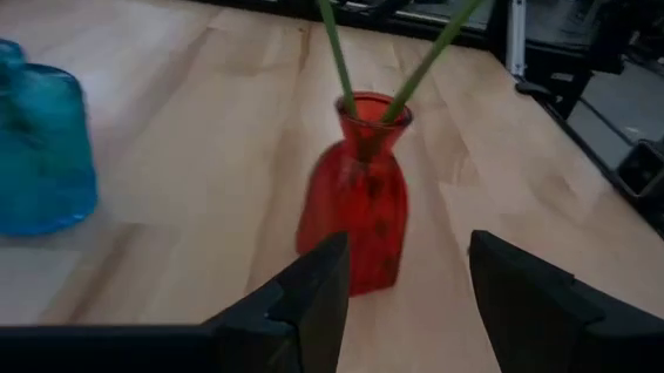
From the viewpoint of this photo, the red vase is 178 millimetres away.
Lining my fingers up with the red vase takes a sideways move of 21 millimetres left.
